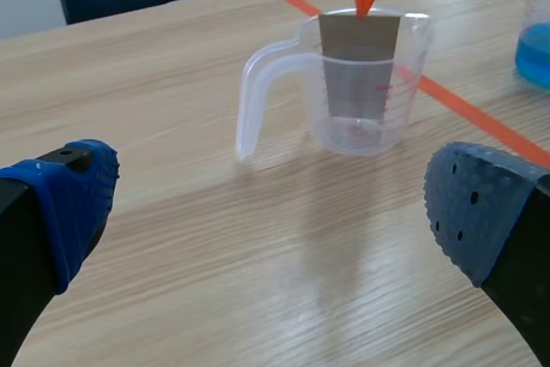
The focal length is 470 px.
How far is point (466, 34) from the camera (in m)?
0.515
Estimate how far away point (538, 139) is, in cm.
36.1
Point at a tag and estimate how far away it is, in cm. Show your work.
Position in the image: (357, 88)
Edge pixels: (324, 64), (391, 68)
Size in the image = √((391 - 324)² + (68 - 64)²) = 67 px
True size ≈ 4.2 cm
Depth = focal length × true size / size in the image = 470 × 4.2 / 67 = 29.5 cm
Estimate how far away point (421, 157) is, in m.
0.356
